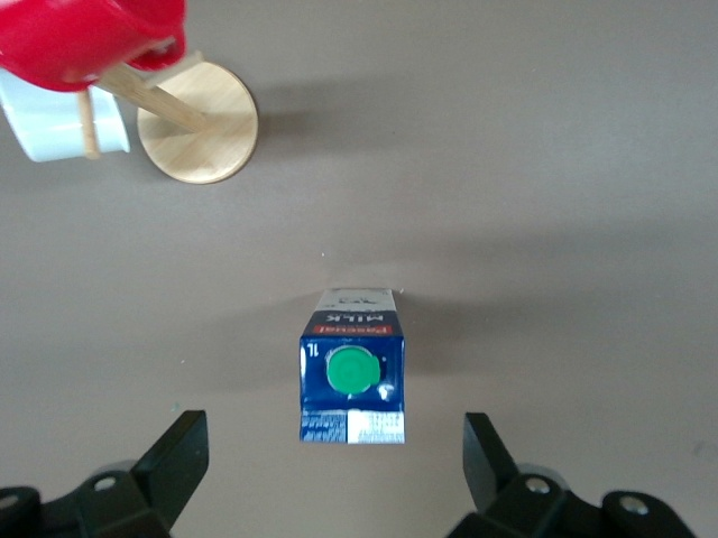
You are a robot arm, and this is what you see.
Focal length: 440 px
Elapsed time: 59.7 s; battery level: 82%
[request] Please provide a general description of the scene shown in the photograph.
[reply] A predominantly blue carton with a green cap rests on a plain grey surface, between two black gripper fingers at the lower edge of the view. In the upper left, a red mug and a pale blue cup hang from a wooden stand with a round base.
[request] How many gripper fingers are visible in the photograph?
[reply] Two gripper fingers.
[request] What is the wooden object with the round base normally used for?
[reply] Holding mugs or cups.
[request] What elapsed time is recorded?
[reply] The recorded elapsed time is 59.7 s.
[request] i need the depth for the spot at (277,222)
[reply] 18.9 inches
[request] What's the distance from my viewpoint to the spot at (530,432)?
[reply] 20.3 inches
[request] How far apart are the milk near (352,379) and the spot at (277,222) in real space, point to point?
[reply] 9.5 inches
[request] What distance is the milk near (352,379) from the camera at?
[reply] 11.6 inches
